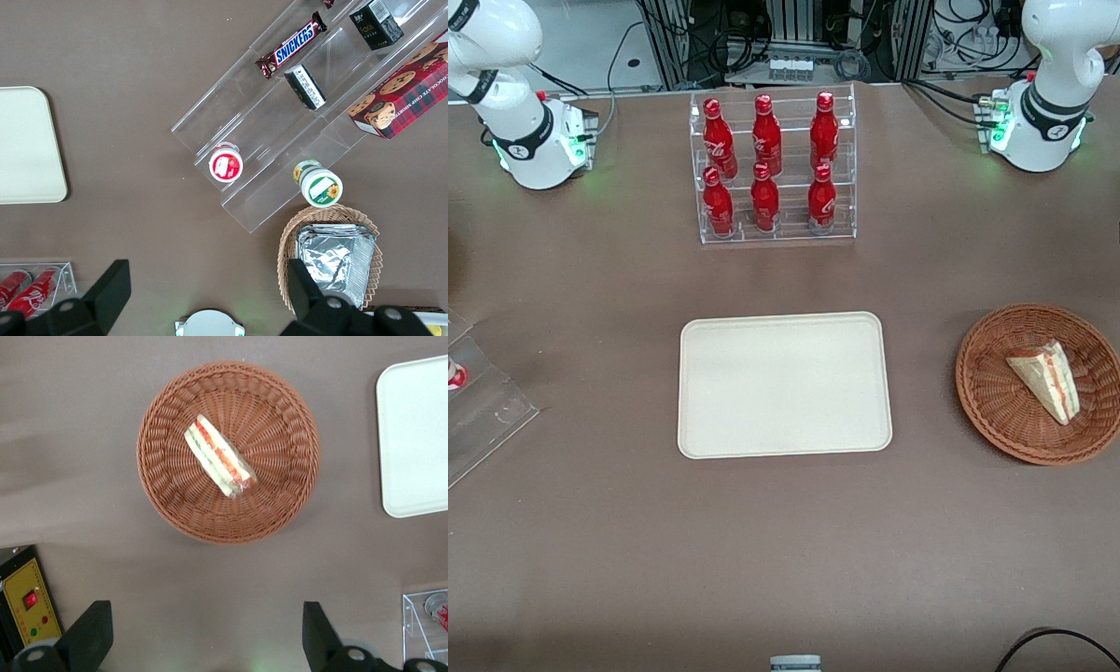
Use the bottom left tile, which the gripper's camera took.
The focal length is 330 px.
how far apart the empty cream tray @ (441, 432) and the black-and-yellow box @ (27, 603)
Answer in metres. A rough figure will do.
0.78 metres
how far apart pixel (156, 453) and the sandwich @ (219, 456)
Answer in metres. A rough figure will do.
0.13 metres
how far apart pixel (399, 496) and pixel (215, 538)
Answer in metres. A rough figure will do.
0.34 metres
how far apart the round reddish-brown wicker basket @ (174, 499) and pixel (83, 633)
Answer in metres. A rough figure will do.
0.45 metres
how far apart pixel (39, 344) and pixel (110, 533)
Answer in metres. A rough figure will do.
0.34 metres
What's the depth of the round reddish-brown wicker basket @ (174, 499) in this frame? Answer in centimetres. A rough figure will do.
57 centimetres
